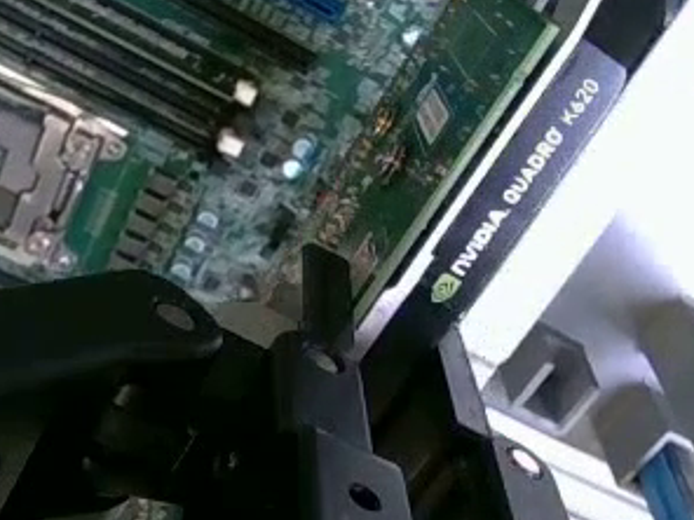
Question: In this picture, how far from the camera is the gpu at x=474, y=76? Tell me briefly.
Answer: The gpu at x=474, y=76 sits about 13.4 cm away.

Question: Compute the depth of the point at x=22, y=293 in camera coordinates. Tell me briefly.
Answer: About 9.6 cm from the camera.

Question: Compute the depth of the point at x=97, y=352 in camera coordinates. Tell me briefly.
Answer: Roughly 9.4 cm.

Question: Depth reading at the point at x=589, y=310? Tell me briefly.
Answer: Roughly 42.3 cm.

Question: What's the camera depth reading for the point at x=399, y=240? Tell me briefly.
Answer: Approximately 13.0 cm.

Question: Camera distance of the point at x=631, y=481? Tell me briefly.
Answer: About 42.1 cm from the camera.

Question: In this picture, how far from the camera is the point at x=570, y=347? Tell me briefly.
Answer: Its depth is about 41.8 cm.

